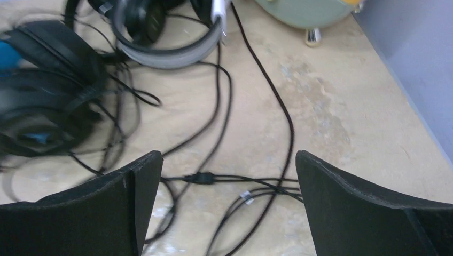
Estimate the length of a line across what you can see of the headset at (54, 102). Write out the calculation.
Physical size ≈ 14.9 cm
Endpoints: (54, 20), (54, 154)
Size in pixels = 154 − 20 = 134 px
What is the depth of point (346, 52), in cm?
35.9
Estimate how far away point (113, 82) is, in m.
0.325
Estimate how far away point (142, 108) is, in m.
0.313
